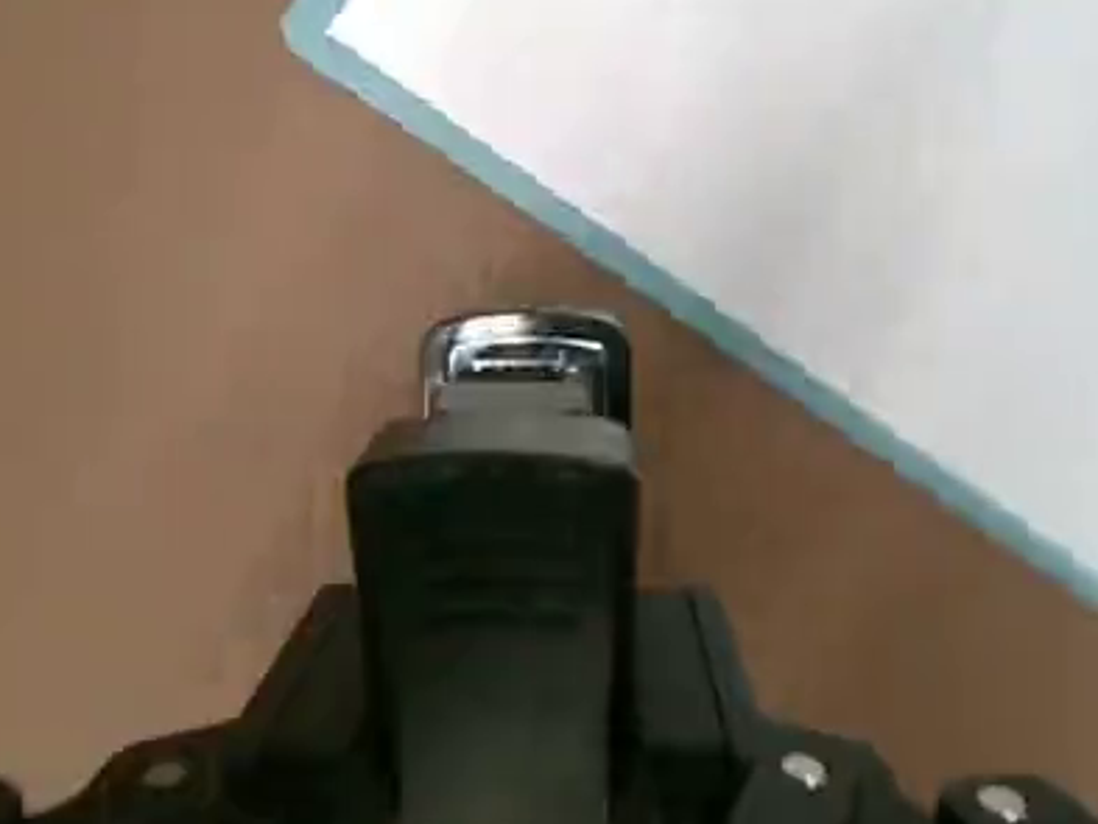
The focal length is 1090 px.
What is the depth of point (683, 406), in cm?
31.9
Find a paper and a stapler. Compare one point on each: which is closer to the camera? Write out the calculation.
Paper: pixel (942, 90), depth ≈ 31.4 cm
Stapler: pixel (495, 590), depth ≈ 11.5 cm
Depths: 11.5 < 31.4
Closer to the camera: stapler
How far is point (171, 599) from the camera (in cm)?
31.5
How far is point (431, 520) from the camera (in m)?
0.113
